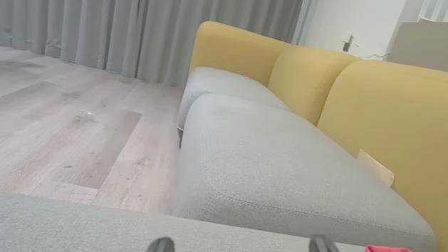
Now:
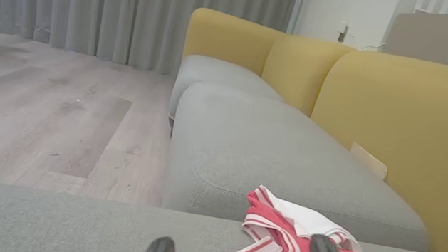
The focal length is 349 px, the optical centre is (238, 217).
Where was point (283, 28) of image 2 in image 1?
[289, 39]
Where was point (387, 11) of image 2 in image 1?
[391, 20]
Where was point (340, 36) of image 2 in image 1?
[345, 46]
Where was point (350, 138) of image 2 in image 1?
[357, 146]
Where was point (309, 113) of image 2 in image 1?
[316, 122]
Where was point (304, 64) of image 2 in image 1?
[310, 74]
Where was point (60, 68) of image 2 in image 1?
[72, 82]
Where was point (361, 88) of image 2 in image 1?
[367, 97]
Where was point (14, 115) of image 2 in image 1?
[28, 129]
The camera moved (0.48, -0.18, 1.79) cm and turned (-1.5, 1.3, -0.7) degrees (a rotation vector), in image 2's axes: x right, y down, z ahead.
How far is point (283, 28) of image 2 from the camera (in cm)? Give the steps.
In image 1: (289, 39)
Lens distortion: small
With the camera's turn undone = (289, 39) rotated by (1.5, -1.3, 0.7) degrees = (284, 29)
Parallax in x = 284 - 283 = 1 px, too small to triangulate
Depth by eye ~ 342.6 cm
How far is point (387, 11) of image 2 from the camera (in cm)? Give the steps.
In image 1: (391, 20)
Lens distortion: too large to triangulate
Depth by eye ~ 173.4 cm
